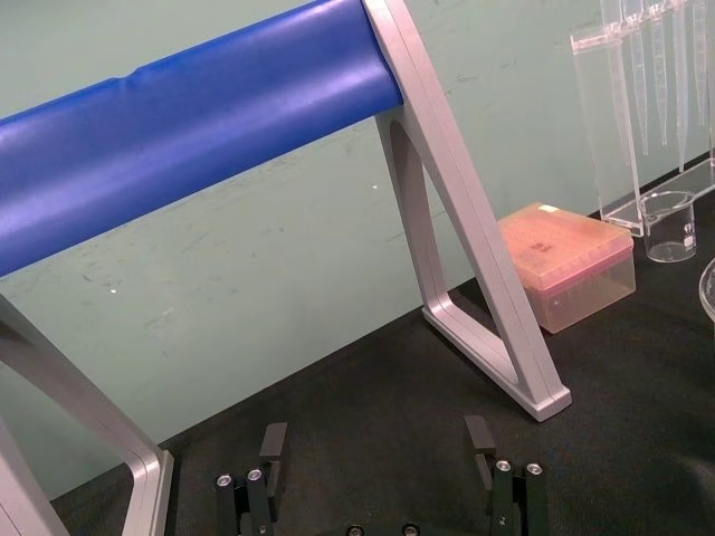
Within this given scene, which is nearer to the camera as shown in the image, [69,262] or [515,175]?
[69,262]

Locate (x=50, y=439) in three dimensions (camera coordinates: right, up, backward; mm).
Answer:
(-453, -250, -641)

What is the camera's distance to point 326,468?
28.5cm

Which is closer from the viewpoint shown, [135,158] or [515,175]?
[135,158]

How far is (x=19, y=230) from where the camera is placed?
201 millimetres

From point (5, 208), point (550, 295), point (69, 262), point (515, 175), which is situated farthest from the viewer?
point (515, 175)

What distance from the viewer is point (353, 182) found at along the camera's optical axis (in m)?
0.631

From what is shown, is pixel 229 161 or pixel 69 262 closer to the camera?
pixel 229 161

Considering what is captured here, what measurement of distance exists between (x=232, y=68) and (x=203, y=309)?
1.579ft

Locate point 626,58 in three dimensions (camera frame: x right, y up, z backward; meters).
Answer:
(0.164, 0.130, -0.272)

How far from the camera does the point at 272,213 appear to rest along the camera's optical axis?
611 millimetres

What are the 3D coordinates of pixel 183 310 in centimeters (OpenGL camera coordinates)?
(-25.0, -6.0, -62.3)

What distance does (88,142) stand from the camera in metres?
0.200

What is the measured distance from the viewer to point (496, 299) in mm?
232

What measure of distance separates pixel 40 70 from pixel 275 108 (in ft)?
1.440

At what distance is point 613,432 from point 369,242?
47.3 cm

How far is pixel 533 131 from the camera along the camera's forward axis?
70.4 centimetres

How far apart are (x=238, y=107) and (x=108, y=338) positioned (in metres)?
0.524

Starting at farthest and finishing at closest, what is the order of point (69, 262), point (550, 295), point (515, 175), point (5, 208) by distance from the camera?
point (515, 175), point (69, 262), point (550, 295), point (5, 208)

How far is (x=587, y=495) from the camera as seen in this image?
0.211 metres

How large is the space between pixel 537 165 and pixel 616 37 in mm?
485

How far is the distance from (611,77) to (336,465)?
0.299 meters

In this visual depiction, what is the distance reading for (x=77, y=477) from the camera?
2.217 ft
